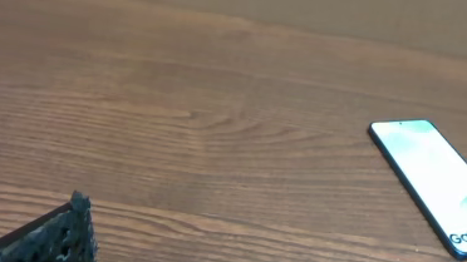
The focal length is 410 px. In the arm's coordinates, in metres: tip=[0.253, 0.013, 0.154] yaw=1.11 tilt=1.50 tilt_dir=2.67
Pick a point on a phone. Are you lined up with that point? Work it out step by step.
Phone: at (452, 194)
Going straight down, the gripper lands: below the image
Offset right in the image ≈ 0.173 m
Offset up in the image ≈ 0.187 m
Image right, in the arm's axes = (cos(yaw), sin(yaw)) = (cos(1.11), sin(1.11)) = (0.445, 0.896)
Image up, in the arm's axes = (-sin(yaw), cos(yaw)) = (-0.896, 0.445)
Move = offset right × image right + offset up × image up = 0.173 × (0.445, 0.896) + 0.187 × (-0.896, 0.445) = (-0.091, 0.238) m
Goal = tip + move = (0.253, 0.013) + (-0.091, 0.238) = (0.162, 0.251) m
Length of the move = √((-0.091)² + 0.238²) = 0.255 m
Lined up (within 0.02 m)? 0.255 ≥ 0.02, so no
